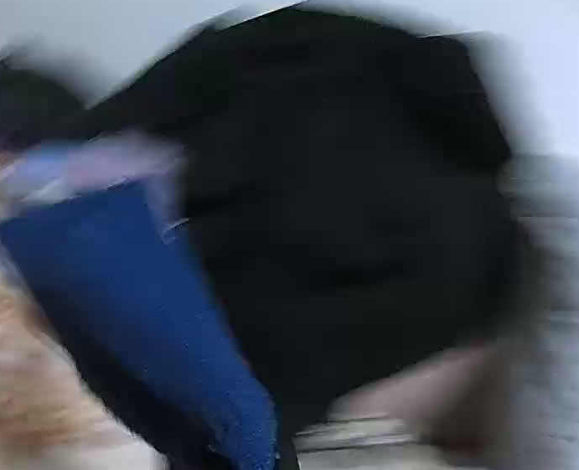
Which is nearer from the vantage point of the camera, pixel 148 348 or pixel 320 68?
pixel 148 348

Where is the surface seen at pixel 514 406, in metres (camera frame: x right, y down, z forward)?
(0.166, 0.117, 0.333)

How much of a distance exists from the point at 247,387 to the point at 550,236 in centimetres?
31.8

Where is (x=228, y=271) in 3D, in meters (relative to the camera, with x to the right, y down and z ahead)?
(-0.042, 0.025, 0.356)

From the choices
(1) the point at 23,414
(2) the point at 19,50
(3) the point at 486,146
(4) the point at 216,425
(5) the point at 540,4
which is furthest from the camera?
(2) the point at 19,50

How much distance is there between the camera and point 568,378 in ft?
1.048

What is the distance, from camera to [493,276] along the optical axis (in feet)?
1.347

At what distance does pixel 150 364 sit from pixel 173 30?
0.605m

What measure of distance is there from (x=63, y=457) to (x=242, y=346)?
0.469ft

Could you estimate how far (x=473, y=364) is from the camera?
1.305 ft

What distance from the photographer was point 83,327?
0.337 feet

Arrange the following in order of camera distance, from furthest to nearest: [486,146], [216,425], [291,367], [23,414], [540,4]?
[540,4] → [486,146] → [291,367] → [23,414] → [216,425]

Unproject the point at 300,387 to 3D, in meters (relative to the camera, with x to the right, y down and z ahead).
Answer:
(0.009, 0.112, 0.367)

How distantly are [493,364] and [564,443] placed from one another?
0.088 meters

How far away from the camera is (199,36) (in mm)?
500

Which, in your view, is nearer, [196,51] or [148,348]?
[148,348]

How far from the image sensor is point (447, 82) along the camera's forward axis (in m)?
0.494

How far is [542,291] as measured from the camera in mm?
350

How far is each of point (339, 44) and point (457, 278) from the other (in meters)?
0.266

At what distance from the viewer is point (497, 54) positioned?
1.922 ft

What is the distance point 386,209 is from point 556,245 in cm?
13.7

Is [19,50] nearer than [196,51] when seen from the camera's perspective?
No

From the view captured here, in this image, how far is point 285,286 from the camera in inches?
14.08
